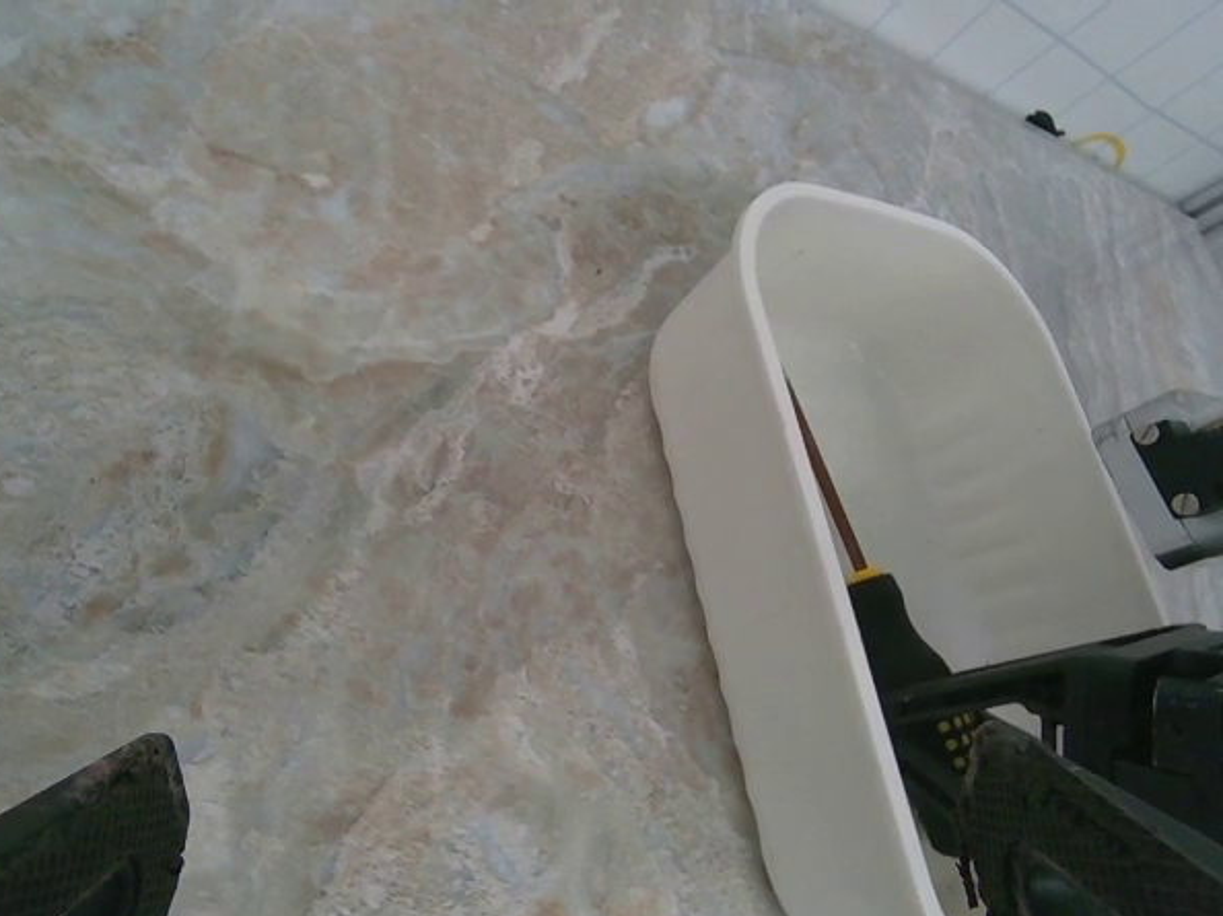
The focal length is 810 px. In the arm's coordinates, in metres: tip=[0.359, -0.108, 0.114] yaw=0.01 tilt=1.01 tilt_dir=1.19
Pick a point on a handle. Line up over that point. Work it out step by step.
Handle: at (894, 639)
Where the gripper would land: (322, 816)
Error right in the image ≈ 0.172 m
Error up in the image ≈ 0.055 m
Image right, in the arm's axes = (cos(yaw), sin(yaw)) = (cos(0.01), sin(0.01)) = (1.000, 0.010)
Image up, in the arm's axes = (-sin(yaw), cos(yaw)) = (-0.010, 1.000)
Move = error right × image right + error up × image up = 0.172 × (1.000, 0.010) + 0.055 × (-0.010, 1.000) = (0.171, 0.057) m
New position = tip + move = (0.359, -0.108) + (0.171, 0.057) = (0.530, -0.051) m
Distance to move = √(0.171² + 0.057²) = 0.180 m
Lined up before the move (within 0.02 m)? 0.180 ≥ 0.02, so no
